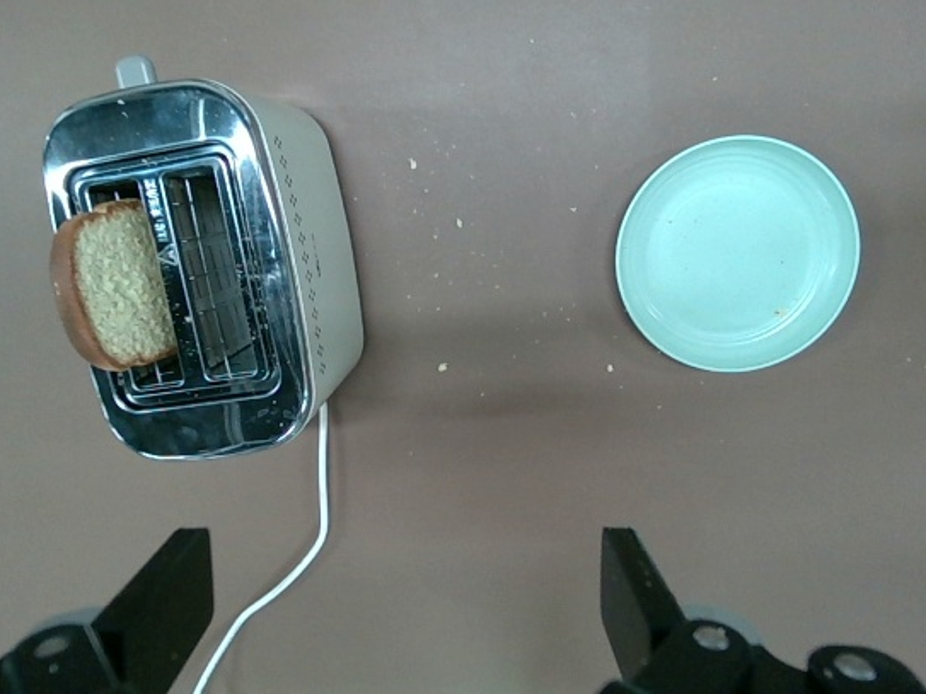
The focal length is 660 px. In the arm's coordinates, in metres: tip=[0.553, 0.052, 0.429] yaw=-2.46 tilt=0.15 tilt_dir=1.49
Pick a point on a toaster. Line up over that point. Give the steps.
Toaster: at (203, 268)
Going straight down, the gripper lands at: (490, 266)
Offset right in the image ≈ -0.185 m
Offset up in the image ≈ 0.024 m
Image right, in the arm's axes = (cos(yaw), sin(yaw)) = (cos(-2.46), sin(-2.46)) = (-0.777, -0.630)
Image up, in the arm's axes = (-sin(yaw), cos(yaw)) = (0.630, -0.777)
Move = offset right · image right + offset up · image up = -0.185 · (-0.777, -0.630) + 0.024 · (0.630, -0.777) = (0.159, 0.098) m
Goal = tip + move = (0.553, 0.052) + (0.159, 0.098) = (0.712, 0.150) m
Distance to move = √(0.159² + 0.098²) = 0.187 m
Lined up already (within 0.02 m)? 0.187 ≥ 0.02, so no
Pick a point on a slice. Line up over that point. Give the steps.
Slice: at (113, 285)
Going straight down, the gripper lands at: (490, 266)
Offset right in the image ≈ -0.225 m
Offset up in the image ≈ 0.021 m (as if seen from straight overhead; perspective puts the point's pixel below the landing spot)
Image right, in the arm's axes = (cos(yaw), sin(yaw)) = (cos(-2.46), sin(-2.46)) = (-0.777, -0.630)
Image up, in the arm's axes = (-sin(yaw), cos(yaw)) = (0.630, -0.777)
Move = offset right · image right + offset up · image up = -0.225 · (-0.777, -0.630) + 0.021 · (0.630, -0.777) = (0.188, 0.125) m
Goal = tip + move = (0.553, 0.052) + (0.188, 0.125) = (0.741, 0.177) m
Distance to move = √(0.188² + 0.125²) = 0.226 m
Lined up already (within 0.02 m)? 0.226 ≥ 0.02, so no
